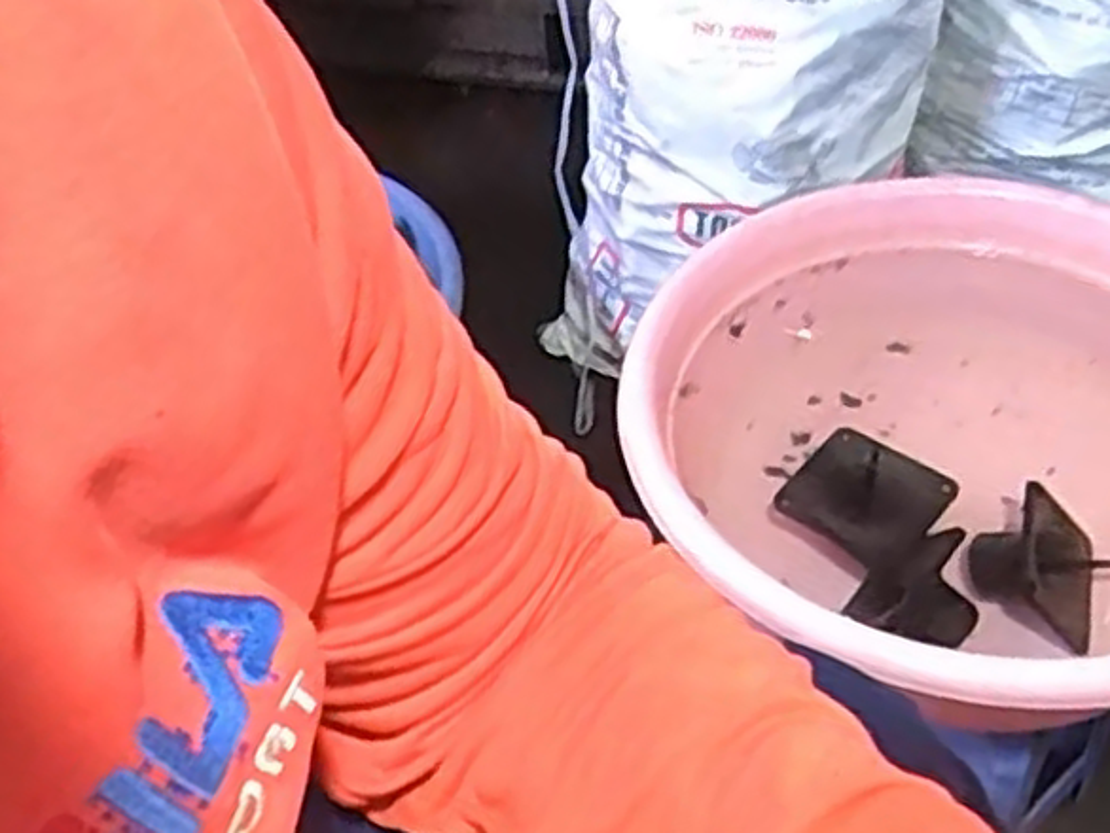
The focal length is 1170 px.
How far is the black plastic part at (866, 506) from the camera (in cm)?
75.6
